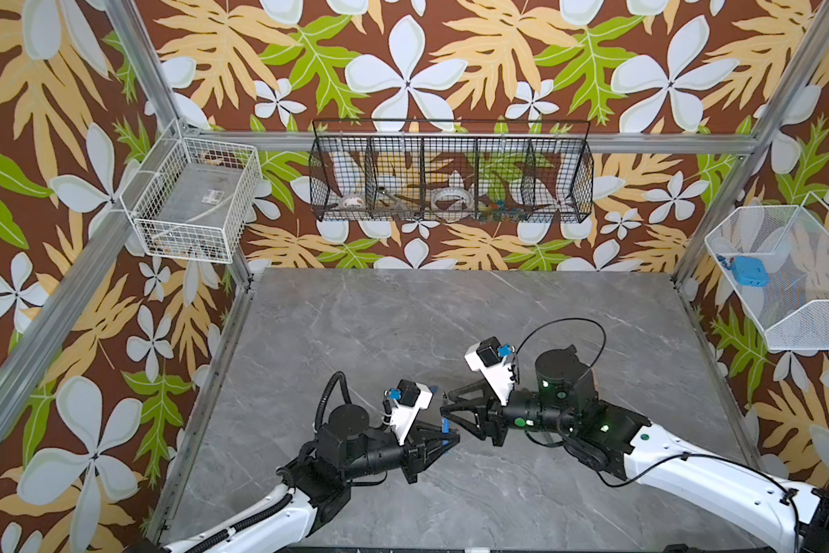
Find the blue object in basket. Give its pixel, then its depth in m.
(748, 269), 0.875 m
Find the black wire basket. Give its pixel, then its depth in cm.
(392, 171), 101.7 cm
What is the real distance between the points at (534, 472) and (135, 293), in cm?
81.9
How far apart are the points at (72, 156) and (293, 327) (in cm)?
55.3
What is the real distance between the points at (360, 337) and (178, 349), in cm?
39.0
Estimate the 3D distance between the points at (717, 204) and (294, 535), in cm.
111.7
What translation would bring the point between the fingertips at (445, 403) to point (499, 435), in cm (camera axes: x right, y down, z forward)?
7.5, 3.2, -7.3
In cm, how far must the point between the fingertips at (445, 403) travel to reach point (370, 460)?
14.1
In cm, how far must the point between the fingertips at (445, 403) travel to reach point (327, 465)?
19.6
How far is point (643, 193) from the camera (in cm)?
106.9
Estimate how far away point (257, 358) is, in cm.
107.0
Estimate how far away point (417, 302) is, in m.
1.18
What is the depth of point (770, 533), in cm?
44.8
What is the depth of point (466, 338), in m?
1.11
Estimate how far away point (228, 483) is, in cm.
88.2
